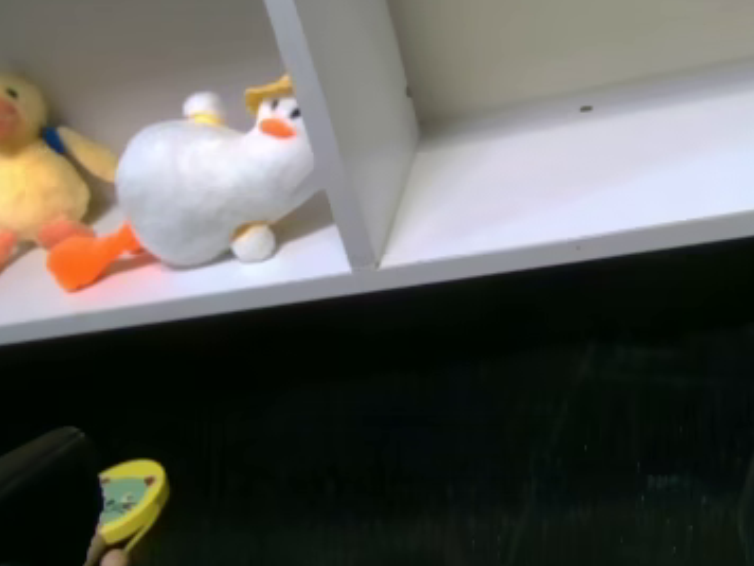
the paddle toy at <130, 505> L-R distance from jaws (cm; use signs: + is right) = -15
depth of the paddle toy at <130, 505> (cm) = 33
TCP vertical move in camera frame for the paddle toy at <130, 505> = down
